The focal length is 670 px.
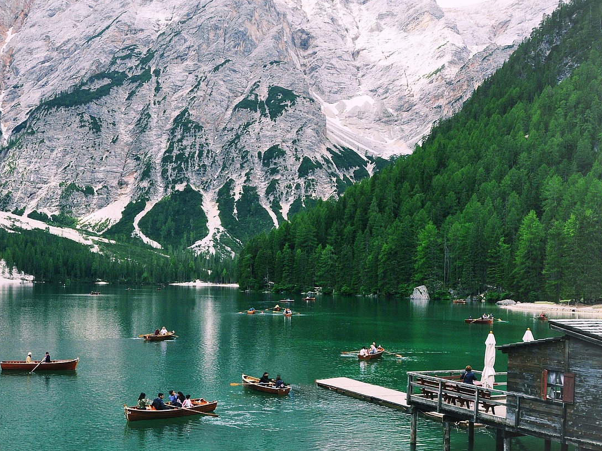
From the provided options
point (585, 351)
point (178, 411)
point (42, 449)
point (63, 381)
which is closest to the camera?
point (585, 351)

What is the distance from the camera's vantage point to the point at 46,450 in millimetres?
46049

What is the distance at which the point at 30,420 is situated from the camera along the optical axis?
54793 mm

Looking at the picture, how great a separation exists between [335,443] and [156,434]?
1392cm

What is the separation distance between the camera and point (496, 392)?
43.4 m

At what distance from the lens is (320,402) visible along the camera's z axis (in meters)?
64.0

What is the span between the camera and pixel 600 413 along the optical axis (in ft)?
123

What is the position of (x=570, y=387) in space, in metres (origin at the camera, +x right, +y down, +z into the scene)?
(14.86, 9.08, 39.02)

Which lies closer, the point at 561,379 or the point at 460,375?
the point at 561,379

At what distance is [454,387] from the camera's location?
152 feet

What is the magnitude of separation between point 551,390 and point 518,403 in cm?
216

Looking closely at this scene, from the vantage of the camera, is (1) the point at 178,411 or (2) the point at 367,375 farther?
(2) the point at 367,375

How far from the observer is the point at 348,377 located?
7666 cm

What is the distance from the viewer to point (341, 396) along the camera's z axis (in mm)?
66718

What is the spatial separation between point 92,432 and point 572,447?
3628 cm

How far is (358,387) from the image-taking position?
225 feet

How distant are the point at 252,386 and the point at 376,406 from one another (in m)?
13.6

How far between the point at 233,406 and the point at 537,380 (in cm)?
3060

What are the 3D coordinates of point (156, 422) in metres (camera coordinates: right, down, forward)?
(-12.22, 16.65, 55.44)

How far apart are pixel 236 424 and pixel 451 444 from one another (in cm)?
1707

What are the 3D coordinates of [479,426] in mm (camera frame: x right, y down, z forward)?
(14658, 16717, 57082)

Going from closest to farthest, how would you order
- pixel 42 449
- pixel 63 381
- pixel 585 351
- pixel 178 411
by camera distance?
pixel 585 351
pixel 42 449
pixel 178 411
pixel 63 381
